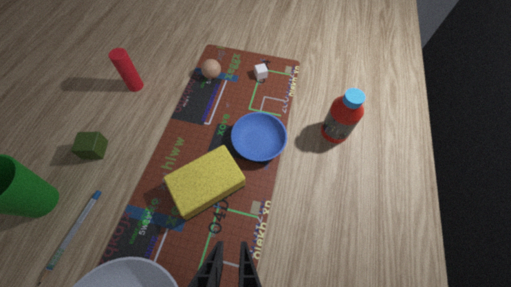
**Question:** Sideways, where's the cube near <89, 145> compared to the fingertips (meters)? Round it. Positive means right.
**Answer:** -0.25

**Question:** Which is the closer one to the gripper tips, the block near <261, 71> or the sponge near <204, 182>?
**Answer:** sponge

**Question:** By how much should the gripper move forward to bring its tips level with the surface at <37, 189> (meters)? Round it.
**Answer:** 0.20

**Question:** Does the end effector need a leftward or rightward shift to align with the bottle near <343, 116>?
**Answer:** right

